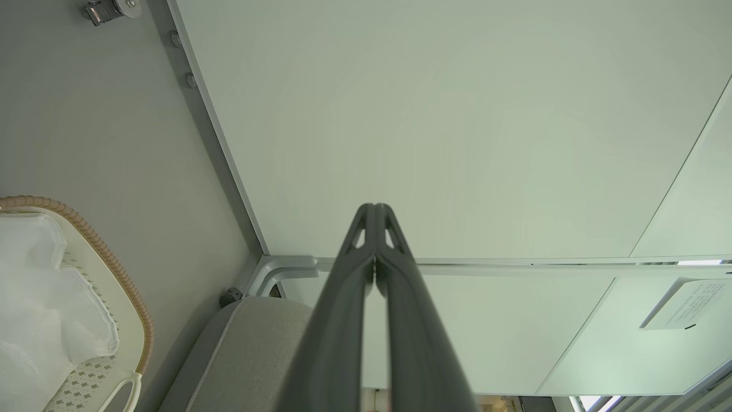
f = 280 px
1. How long would a straight line from the basket at x=86, y=251 to point x=300, y=300 be? Give it in cm.
83.6
2. I'd like to know the distance between point x=568, y=83 and point x=97, y=179. Give it in cm.
88.0
3. Tell me which of point x=97, y=179 and point x=155, y=369 is more distant from the lens.
point x=155, y=369
4. Find the distance between the basket at x=86, y=251 and the camera. Give it in cm.
32.2
5. Point x=273, y=389 is how far from the camera? Give it in cm.
52.6
